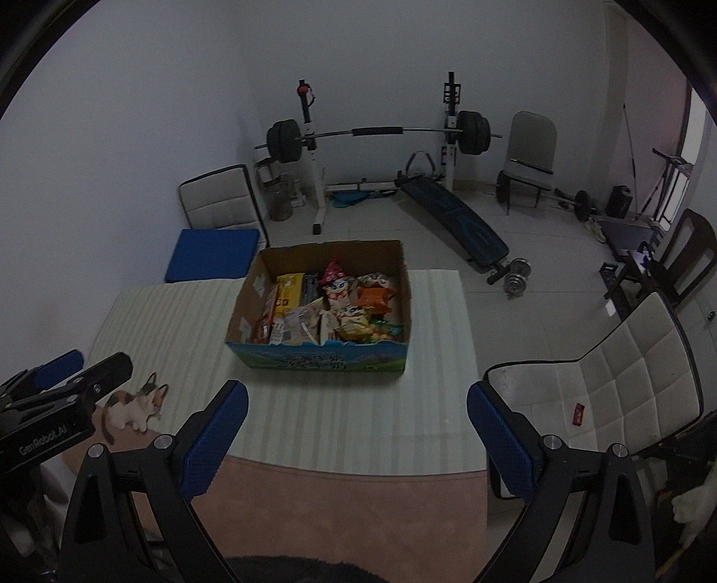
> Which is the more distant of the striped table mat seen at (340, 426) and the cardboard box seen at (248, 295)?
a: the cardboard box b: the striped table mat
a
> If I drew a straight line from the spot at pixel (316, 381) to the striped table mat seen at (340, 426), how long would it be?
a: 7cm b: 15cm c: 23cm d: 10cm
d
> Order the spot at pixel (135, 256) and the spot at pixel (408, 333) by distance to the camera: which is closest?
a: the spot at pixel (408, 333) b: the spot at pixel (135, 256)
a
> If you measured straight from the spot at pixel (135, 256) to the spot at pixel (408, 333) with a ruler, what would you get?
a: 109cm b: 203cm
a
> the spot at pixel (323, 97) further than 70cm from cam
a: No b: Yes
b
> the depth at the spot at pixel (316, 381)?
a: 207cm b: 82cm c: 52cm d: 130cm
c
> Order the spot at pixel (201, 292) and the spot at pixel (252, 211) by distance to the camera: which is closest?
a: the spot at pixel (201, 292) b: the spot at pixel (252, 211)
a
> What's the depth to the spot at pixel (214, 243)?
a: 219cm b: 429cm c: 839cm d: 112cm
d
